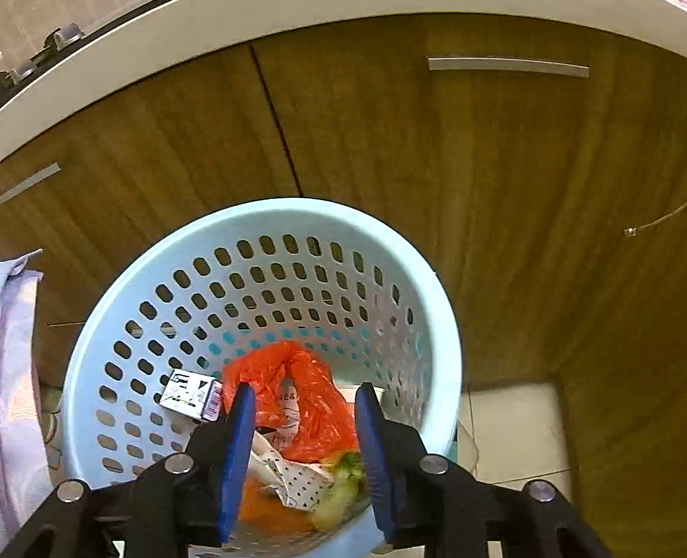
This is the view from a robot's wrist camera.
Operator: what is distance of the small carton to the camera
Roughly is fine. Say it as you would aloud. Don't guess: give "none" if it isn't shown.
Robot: Two hundred seventy-eight millimetres.
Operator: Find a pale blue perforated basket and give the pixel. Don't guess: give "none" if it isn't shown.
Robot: (118, 337)
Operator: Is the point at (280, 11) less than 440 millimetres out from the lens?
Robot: Yes.
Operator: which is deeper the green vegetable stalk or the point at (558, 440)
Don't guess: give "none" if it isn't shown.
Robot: The point at (558, 440).
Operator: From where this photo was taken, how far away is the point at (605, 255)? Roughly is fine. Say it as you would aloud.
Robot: Three hundred eighty-eight millimetres.
